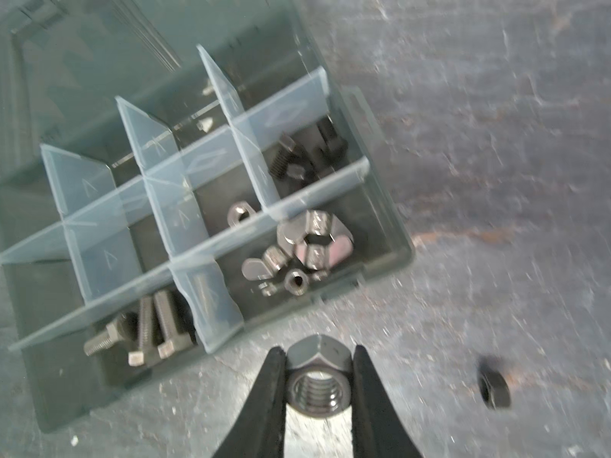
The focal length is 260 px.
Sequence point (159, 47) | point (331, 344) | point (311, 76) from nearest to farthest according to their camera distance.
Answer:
1. point (331, 344)
2. point (311, 76)
3. point (159, 47)

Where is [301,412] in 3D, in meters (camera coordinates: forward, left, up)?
(0.088, 0.001, -0.057)

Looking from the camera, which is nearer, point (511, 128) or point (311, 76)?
point (311, 76)

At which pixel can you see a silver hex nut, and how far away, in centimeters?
(318, 382), 9.0 centimeters

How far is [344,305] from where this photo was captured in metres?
0.21

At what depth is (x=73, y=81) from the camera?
0.28 m

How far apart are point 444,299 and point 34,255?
1.117 feet

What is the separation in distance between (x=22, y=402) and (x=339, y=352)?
363 millimetres

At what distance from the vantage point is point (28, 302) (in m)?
0.23

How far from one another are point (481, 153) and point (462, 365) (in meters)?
0.15

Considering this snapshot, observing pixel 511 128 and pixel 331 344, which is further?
pixel 511 128

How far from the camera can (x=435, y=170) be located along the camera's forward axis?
0.20 metres

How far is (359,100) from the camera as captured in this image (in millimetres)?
216

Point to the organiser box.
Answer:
(393, 222)

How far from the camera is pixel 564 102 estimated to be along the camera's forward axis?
18.2cm

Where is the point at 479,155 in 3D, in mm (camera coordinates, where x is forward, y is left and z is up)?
(194, -138, 54)

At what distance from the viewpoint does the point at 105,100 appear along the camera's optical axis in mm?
274

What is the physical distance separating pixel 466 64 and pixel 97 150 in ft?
1.08

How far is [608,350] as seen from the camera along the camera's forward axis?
17.0 centimetres
